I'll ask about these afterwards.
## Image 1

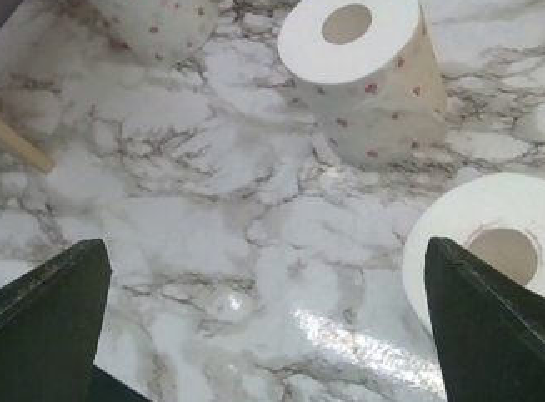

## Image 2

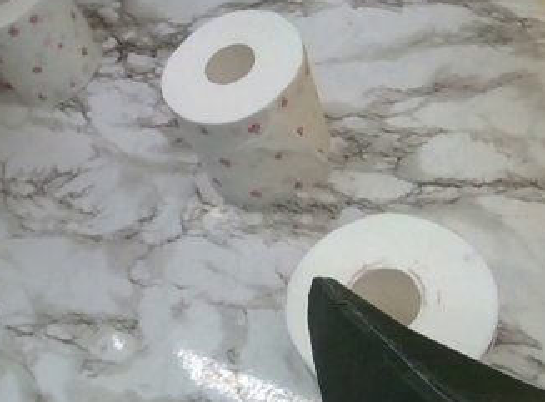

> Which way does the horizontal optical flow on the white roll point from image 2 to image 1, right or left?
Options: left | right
right
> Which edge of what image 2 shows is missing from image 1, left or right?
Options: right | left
right
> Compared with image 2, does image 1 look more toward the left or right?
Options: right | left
left
